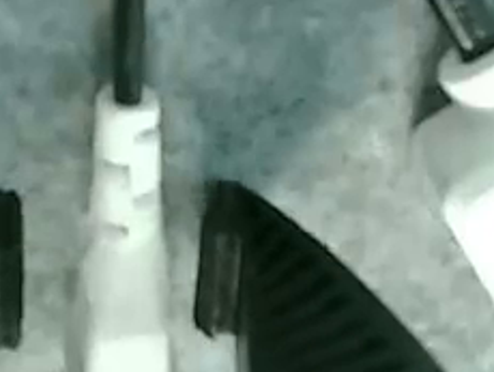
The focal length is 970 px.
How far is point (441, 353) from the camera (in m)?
0.13
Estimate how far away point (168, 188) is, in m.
0.12
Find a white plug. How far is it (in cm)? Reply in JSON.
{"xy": [119, 353], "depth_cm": 11.2}
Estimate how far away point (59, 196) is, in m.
0.12
